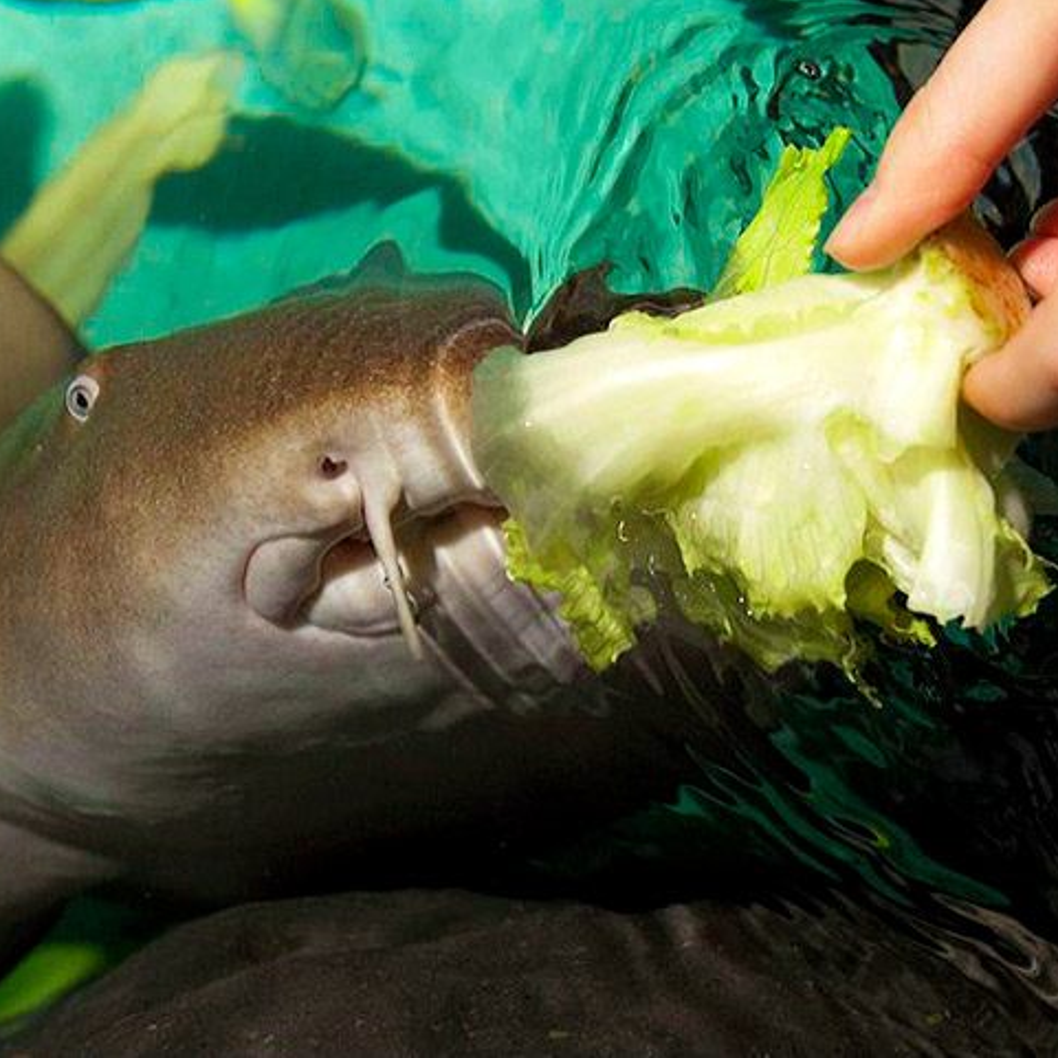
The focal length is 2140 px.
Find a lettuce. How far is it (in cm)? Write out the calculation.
Position in the image: (768, 449)
Opposite edges: (504, 502), (1001, 432)
Size in pixels = sqrt((1001 - 504)^2 + (502 - 432)^2) = 502 px
True size ≈ 15.0 cm
Distance = focal length * true size / size in pixels = 2140 * 15.0 / 502 = 63.9 cm
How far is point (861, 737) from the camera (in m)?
0.827
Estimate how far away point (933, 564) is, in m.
0.614
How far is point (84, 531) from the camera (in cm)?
76.8
